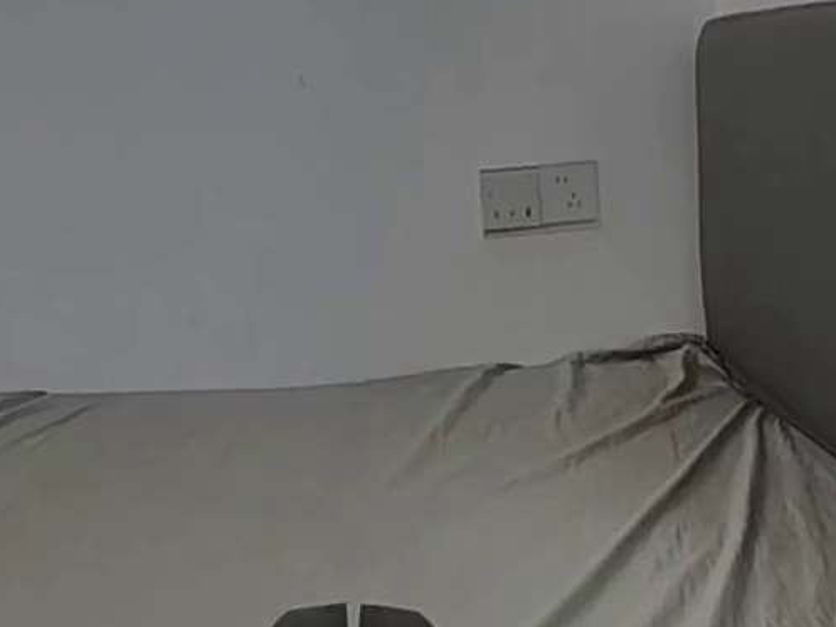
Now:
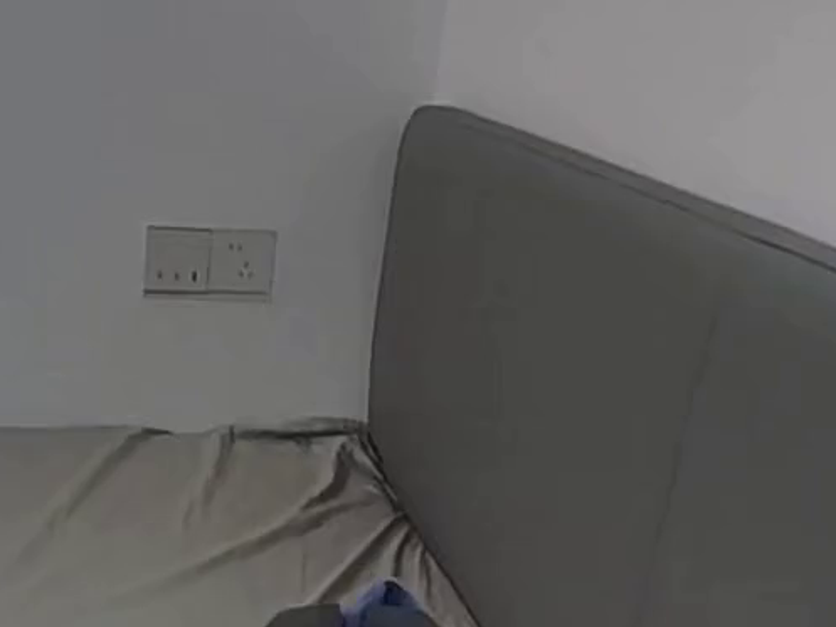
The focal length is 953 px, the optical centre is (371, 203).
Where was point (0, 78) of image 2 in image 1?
[323, 57]
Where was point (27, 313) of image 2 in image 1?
[375, 269]
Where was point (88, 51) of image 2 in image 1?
[398, 21]
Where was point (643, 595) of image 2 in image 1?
out of view
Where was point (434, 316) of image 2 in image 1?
[756, 195]
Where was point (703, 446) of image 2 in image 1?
out of view
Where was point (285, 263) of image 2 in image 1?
[609, 187]
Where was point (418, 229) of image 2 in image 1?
[725, 125]
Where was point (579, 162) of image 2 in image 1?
out of view
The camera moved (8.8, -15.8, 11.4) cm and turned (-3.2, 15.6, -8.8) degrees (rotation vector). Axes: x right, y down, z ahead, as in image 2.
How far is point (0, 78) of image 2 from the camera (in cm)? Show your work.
Match in image 1: (323, 57)
Lens distortion: too large to triangulate
Estimated depth ≈ 115.9 cm
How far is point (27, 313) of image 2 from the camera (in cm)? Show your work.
Match in image 1: (375, 269)
Lens distortion: too large to triangulate
Estimated depth ≈ 123.0 cm
